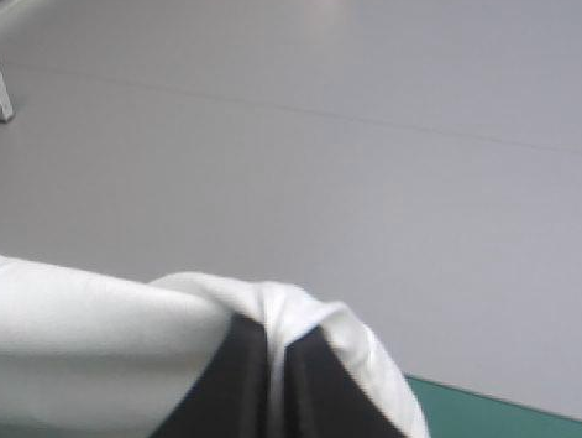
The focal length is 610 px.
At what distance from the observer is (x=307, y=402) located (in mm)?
86

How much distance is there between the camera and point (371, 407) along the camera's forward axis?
0.09 m

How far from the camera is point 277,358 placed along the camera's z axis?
106 millimetres

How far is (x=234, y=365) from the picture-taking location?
96 millimetres

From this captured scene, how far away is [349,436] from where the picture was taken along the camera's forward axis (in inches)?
3.08

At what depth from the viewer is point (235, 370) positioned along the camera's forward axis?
0.311 feet

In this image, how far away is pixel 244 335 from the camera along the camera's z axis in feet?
0.35

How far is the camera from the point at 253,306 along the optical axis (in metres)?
0.12

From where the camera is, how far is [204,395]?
0.09 m
